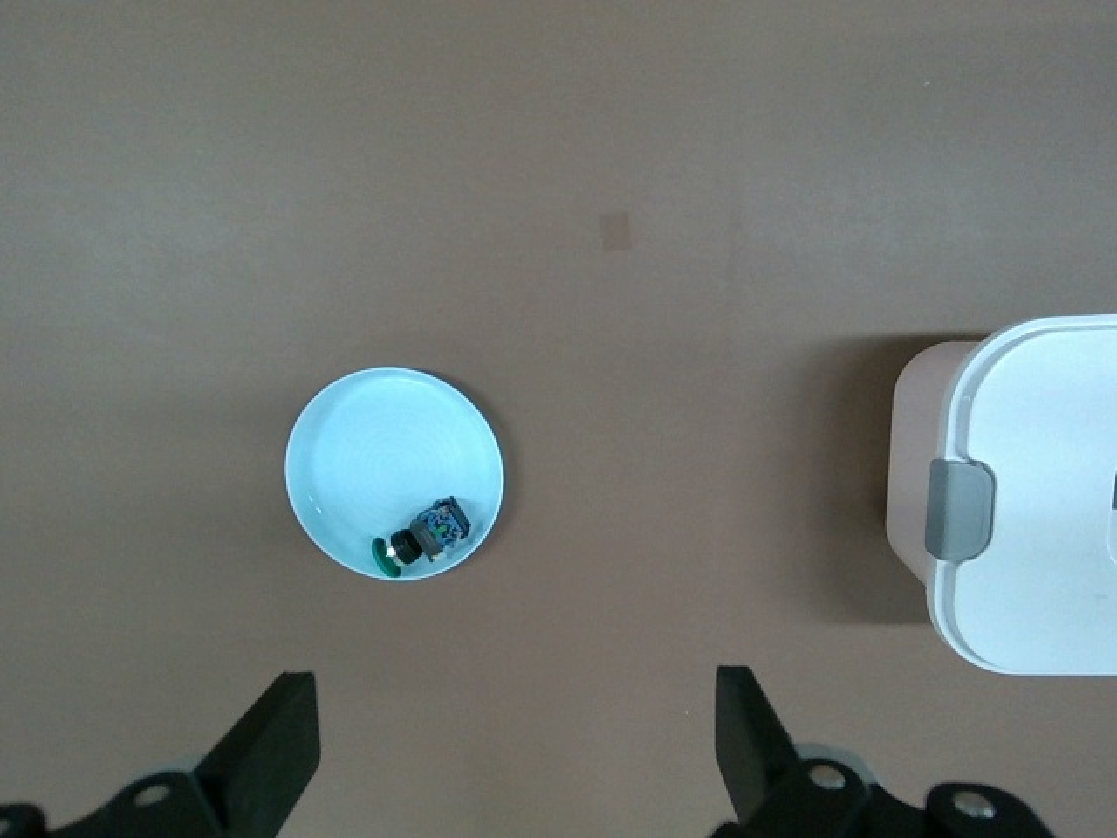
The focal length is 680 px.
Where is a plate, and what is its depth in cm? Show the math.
Position in the image: (390, 440)
Edges: (287, 474), (503, 474)
Span in pixels = 503 - 287 = 216 px
Real span ≈ 18.3 cm
Depth = focal length · real span / span in pixels = 680 · 18.3 / 216 = 57.6 cm
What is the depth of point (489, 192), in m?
0.540
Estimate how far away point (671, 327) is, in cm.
55.6
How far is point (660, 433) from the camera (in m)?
0.572
